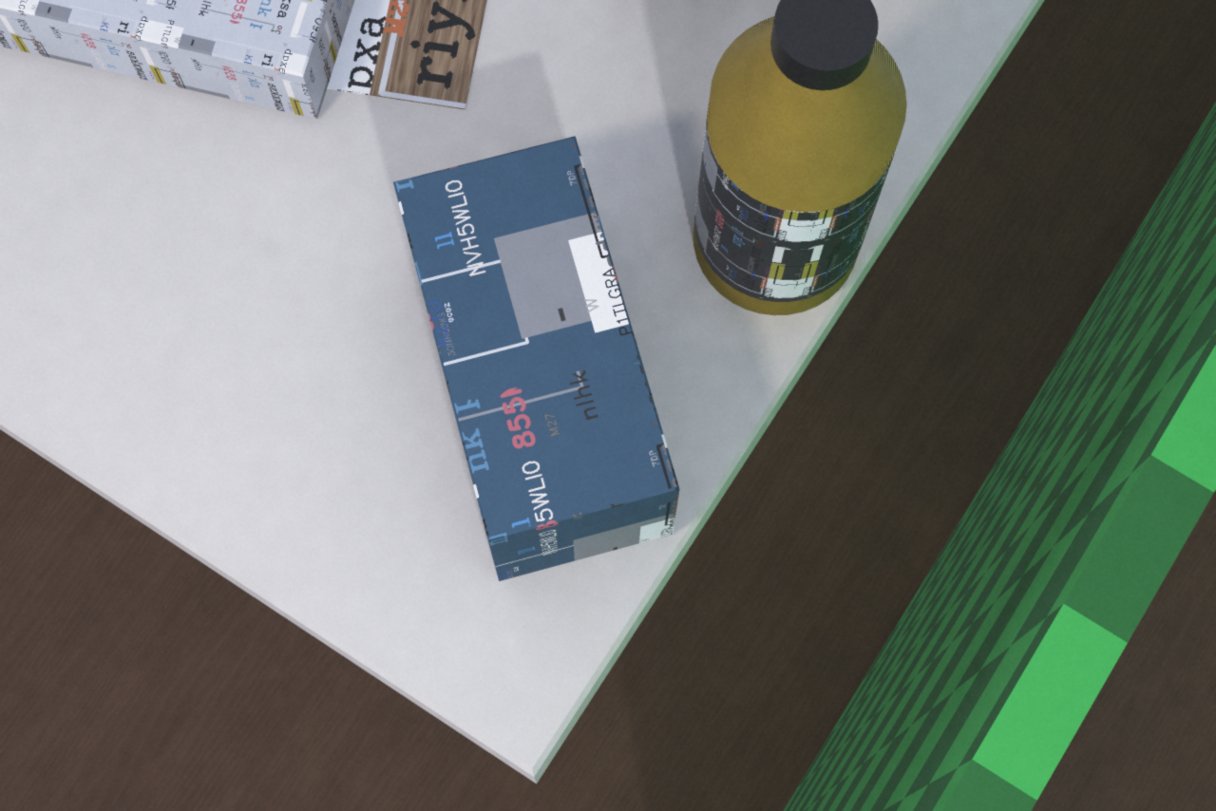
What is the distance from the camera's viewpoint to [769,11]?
742mm

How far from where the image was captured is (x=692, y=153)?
726mm

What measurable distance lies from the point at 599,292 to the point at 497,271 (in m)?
0.04

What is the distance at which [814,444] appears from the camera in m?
1.62

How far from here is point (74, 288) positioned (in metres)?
0.71

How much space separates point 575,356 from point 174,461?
0.16 meters

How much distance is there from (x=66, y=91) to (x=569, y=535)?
26.9 centimetres

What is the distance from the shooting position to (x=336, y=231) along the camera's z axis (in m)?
0.72

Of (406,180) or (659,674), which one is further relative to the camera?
(659,674)

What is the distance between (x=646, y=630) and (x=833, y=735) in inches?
7.48

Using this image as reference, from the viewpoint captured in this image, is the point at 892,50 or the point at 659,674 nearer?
the point at 892,50

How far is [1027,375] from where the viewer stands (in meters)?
1.64

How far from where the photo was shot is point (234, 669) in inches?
61.63

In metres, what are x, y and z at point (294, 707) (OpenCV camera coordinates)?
(-0.254, 0.244, 1.557)

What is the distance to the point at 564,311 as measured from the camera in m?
0.64

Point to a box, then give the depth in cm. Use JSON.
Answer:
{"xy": [539, 358], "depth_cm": 63.0}

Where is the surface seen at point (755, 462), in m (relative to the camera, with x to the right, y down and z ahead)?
(0.124, 0.048, 1.615)

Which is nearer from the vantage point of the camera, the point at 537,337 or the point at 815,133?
the point at 815,133
